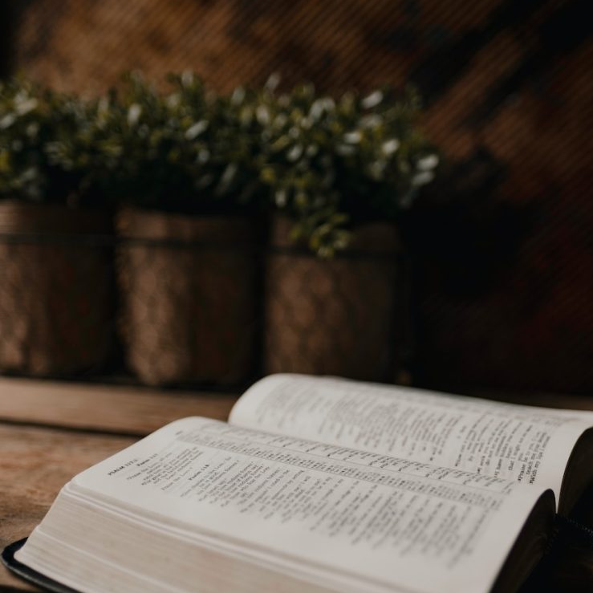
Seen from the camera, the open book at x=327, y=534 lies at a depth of 38 centimetres.
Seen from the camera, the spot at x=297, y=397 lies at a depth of 55 centimetres.
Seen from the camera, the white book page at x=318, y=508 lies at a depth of 40 centimetres.
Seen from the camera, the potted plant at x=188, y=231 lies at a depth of 67 centimetres.
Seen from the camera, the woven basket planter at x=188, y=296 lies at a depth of 68 centimetres.
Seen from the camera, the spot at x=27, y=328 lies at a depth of 69 centimetres.
